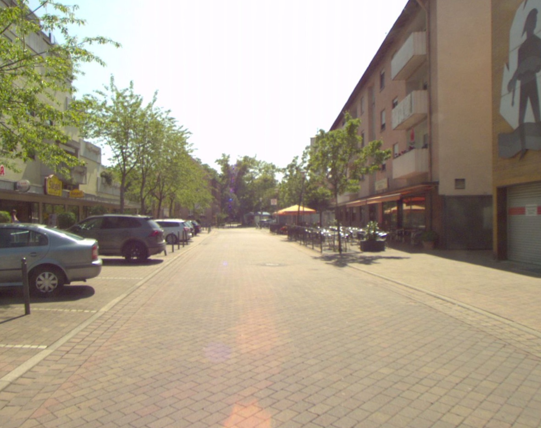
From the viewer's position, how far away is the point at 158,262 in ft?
48.6

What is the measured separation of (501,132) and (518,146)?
1286 millimetres

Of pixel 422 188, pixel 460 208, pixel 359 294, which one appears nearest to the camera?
pixel 359 294

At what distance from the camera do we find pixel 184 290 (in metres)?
9.55

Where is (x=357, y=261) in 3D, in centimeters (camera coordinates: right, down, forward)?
(321, 184, 1648)

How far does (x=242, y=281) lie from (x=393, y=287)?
3704 mm

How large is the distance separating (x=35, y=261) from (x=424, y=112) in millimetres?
18676

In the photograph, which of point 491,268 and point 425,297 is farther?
point 491,268

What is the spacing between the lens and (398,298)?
29.6 ft

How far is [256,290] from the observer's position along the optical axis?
933 cm

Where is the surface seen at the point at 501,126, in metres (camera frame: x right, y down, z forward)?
(7.35, -2.80, 14.51)

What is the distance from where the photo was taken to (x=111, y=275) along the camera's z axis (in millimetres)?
11292

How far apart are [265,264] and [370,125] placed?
2249cm

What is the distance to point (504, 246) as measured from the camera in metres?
14.6

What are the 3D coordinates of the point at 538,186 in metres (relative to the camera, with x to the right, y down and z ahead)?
(7.44, -0.75, 12.66)

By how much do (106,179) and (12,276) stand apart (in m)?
34.0

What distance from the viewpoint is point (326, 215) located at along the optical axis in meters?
64.3

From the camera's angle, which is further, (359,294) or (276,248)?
(276,248)

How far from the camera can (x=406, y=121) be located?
22359 millimetres

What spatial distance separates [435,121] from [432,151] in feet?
4.60

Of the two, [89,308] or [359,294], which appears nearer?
[89,308]

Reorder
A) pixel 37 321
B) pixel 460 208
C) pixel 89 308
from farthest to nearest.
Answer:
pixel 460 208 > pixel 89 308 > pixel 37 321

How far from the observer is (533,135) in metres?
12.7
